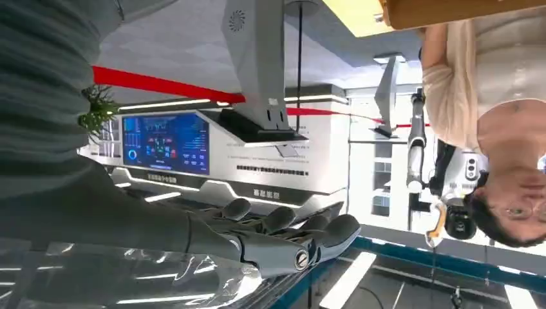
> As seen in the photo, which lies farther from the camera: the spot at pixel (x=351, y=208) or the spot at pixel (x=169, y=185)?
The spot at pixel (x=169, y=185).
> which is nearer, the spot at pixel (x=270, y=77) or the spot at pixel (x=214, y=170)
The spot at pixel (x=270, y=77).
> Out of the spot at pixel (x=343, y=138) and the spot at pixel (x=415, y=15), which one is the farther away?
The spot at pixel (x=343, y=138).
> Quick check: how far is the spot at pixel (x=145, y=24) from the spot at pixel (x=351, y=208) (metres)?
About 4.54 m.
